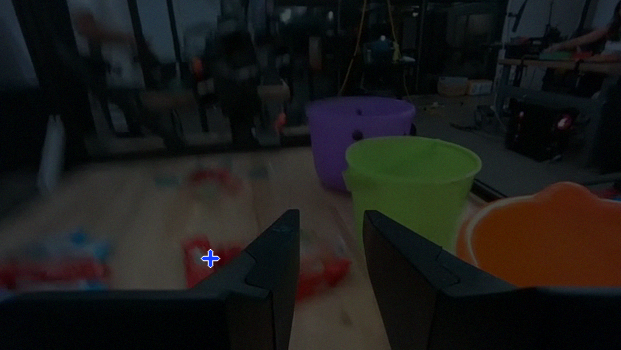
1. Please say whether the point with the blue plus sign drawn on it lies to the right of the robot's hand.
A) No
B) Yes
A)
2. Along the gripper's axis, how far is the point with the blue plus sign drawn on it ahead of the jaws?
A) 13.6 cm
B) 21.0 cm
B)
